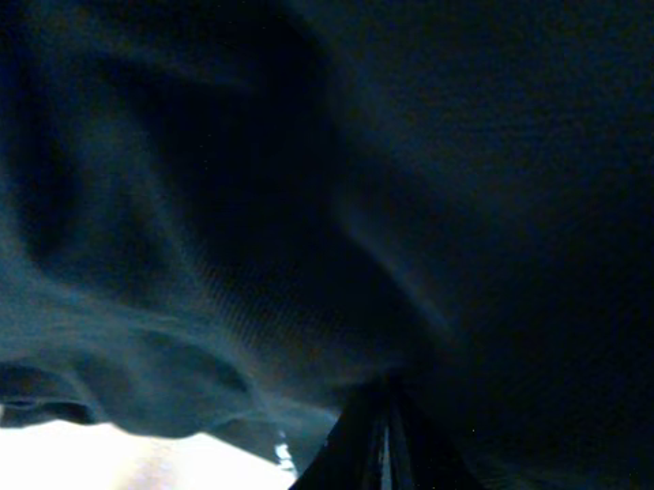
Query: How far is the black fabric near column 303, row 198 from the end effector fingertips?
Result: 1.9 inches
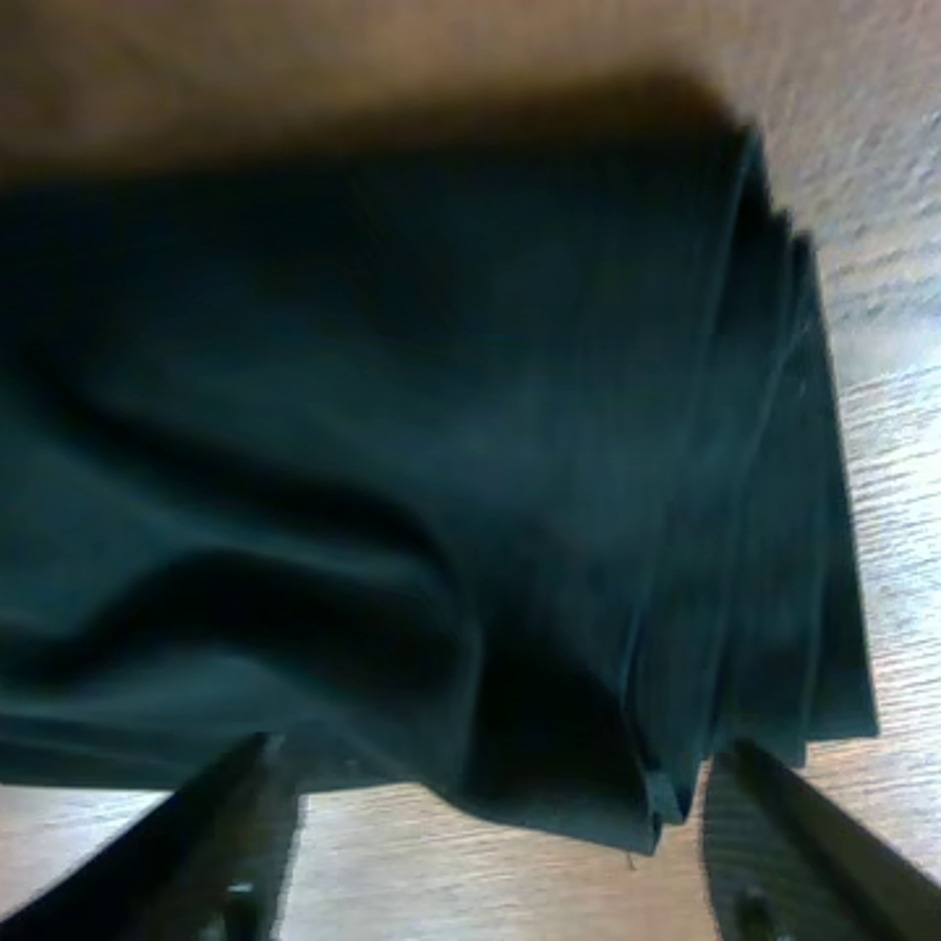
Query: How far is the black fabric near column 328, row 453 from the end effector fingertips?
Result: 3.1 inches
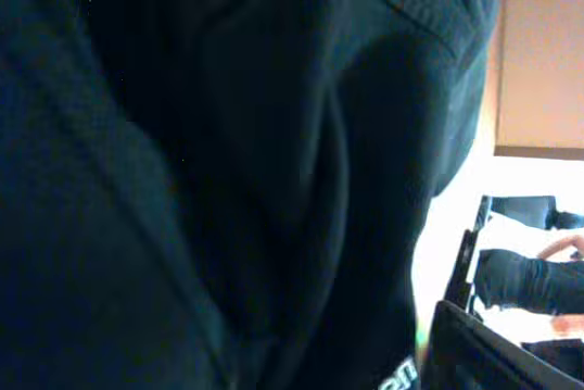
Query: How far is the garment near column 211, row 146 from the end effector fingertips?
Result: 2.0 inches
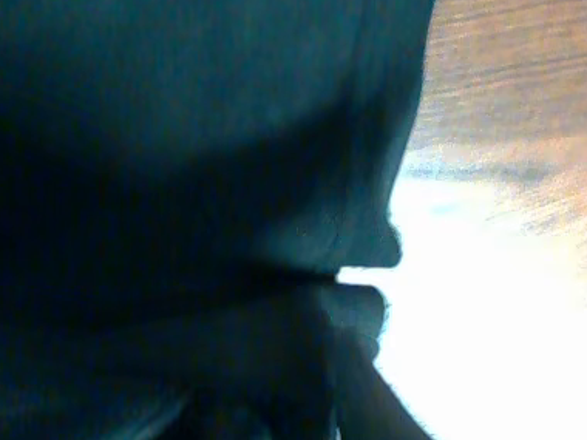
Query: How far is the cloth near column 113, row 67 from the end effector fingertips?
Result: 2.7 inches
